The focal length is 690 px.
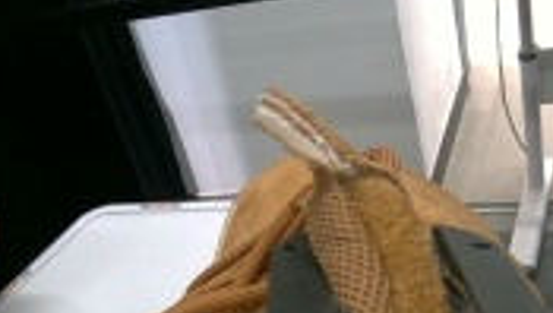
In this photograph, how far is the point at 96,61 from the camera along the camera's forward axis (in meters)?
1.53

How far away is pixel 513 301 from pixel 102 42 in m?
1.59

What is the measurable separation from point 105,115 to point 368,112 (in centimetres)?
65.6

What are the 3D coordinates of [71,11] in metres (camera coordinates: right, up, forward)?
(-0.363, 0.254, 1.291)

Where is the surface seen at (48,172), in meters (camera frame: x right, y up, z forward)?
(-0.534, -0.042, 1.668)

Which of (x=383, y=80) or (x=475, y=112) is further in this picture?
(x=475, y=112)

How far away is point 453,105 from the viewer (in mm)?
2158

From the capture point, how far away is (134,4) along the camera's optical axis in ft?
3.97

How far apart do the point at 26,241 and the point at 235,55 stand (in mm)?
701

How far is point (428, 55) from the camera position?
1.89m

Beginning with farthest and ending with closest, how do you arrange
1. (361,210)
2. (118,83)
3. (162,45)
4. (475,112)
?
1. (475,112)
2. (162,45)
3. (118,83)
4. (361,210)

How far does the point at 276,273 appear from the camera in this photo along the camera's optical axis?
0.324ft

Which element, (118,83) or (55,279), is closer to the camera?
(55,279)

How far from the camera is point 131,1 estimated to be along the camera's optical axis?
121.3cm

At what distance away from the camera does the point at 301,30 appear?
1.75 meters

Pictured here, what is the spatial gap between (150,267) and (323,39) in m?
1.36

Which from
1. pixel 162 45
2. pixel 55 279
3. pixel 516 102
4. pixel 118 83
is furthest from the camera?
pixel 516 102

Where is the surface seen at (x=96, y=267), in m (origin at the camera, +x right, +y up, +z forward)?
(-0.120, -0.075, 0.462)

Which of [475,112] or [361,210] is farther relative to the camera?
[475,112]

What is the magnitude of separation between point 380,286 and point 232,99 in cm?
184.5

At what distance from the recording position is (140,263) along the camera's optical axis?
450mm

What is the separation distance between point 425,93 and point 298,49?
0.36 m

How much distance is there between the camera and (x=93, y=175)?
164.0 cm
